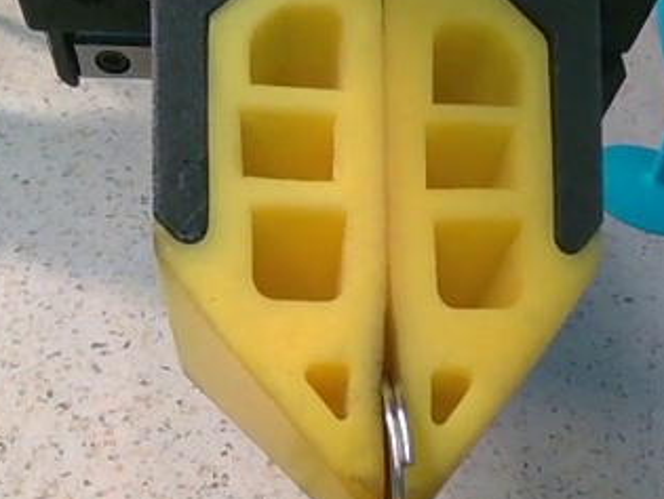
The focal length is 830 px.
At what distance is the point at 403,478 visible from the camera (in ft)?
0.284

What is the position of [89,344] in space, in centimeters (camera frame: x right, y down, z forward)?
(-9.1, 3.6, 31.3)

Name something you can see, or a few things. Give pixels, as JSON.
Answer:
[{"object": "keyring", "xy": [395, 441]}]

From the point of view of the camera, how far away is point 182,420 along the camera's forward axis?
29.2cm

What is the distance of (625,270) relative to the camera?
0.379 m

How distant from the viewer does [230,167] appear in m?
0.091

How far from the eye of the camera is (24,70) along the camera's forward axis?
44.4 centimetres

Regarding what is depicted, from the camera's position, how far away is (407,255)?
92 millimetres

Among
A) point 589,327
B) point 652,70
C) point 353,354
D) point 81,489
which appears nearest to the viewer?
point 353,354

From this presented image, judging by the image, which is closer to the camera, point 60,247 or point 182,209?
point 182,209

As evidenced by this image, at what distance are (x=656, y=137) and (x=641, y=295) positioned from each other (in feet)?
0.458

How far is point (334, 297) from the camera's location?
0.097 meters

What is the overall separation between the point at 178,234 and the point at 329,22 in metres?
0.030

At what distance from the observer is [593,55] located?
0.320 feet

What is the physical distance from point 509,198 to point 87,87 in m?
0.382

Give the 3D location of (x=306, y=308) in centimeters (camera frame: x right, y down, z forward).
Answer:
(-0.3, 0.6, 8.9)

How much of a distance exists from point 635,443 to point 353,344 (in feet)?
0.827

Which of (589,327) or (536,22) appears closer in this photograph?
(536,22)
